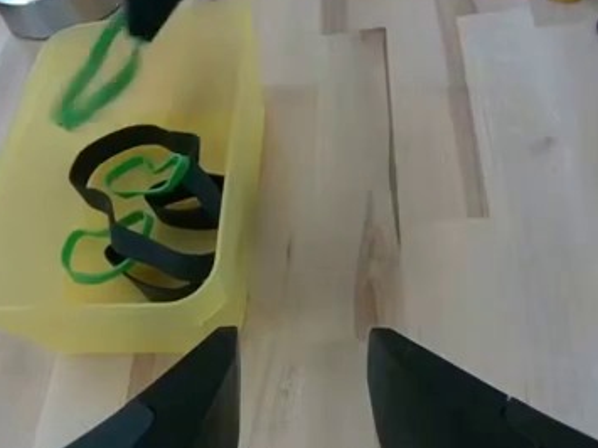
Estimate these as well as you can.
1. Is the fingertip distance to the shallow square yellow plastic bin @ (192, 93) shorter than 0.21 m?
no
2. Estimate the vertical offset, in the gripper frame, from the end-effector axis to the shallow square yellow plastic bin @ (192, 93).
up: 0.034 m
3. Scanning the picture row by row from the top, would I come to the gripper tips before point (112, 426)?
yes
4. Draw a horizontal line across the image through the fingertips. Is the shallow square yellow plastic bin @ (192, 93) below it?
no
